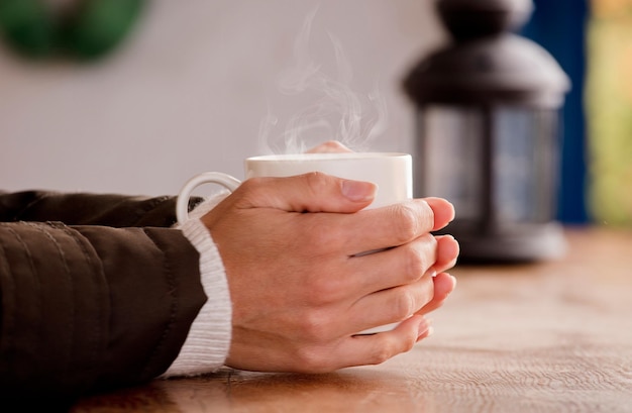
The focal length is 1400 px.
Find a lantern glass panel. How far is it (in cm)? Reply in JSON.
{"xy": [524, 165], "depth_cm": 141.0}
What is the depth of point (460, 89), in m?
1.338
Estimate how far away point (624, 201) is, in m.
1.975
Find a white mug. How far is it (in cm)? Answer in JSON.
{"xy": [327, 163], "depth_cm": 67.2}
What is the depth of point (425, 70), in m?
1.370
